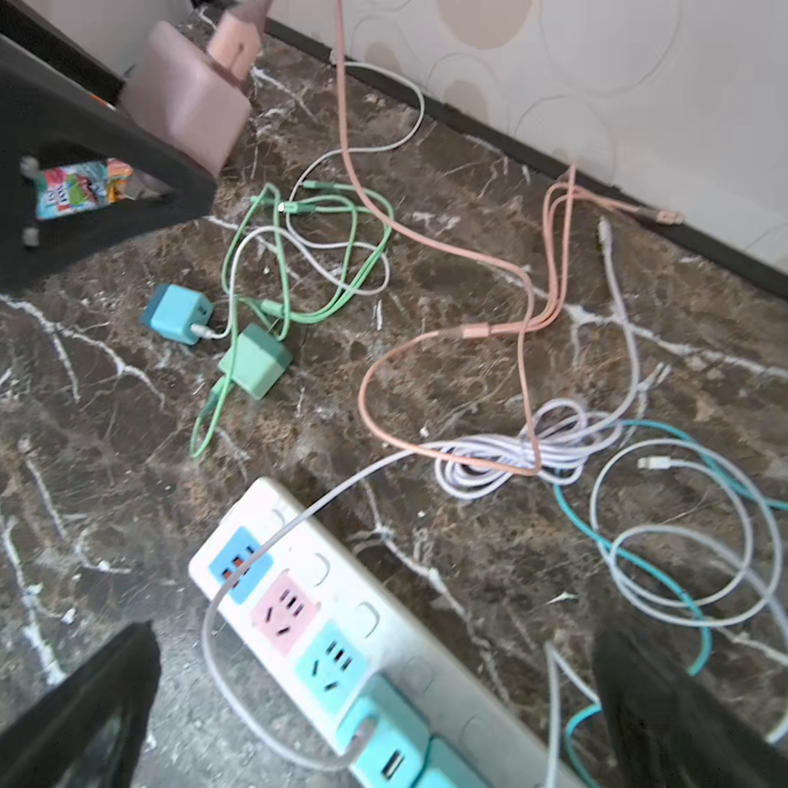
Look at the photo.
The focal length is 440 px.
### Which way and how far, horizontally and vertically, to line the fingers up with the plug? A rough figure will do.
6 centimeters left, then 10 centimeters up.

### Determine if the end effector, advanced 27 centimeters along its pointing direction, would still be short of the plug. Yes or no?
No.

